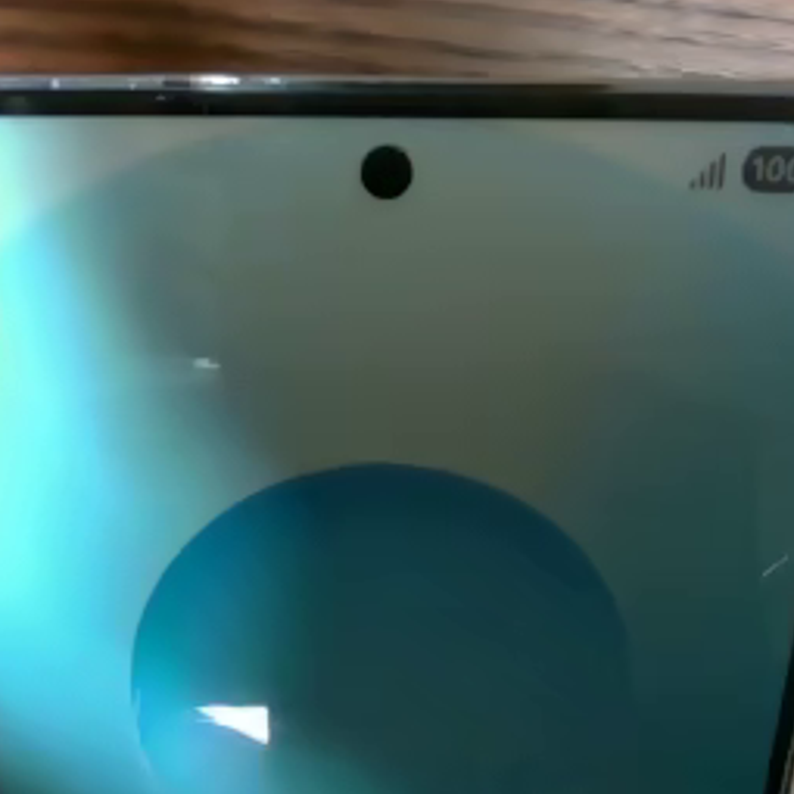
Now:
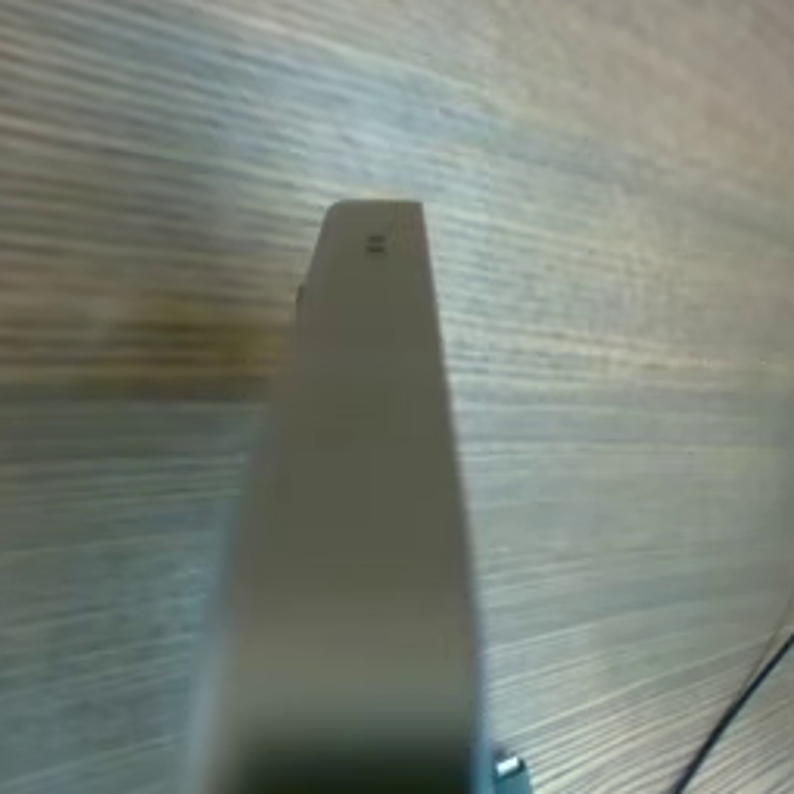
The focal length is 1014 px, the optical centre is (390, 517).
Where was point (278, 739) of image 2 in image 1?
moved
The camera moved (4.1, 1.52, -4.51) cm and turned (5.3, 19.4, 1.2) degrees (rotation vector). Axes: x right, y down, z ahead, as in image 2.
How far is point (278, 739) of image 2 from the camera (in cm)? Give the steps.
Same point in image 1: it moved, so can't triangulate
Estimated depth: about 5.0 cm
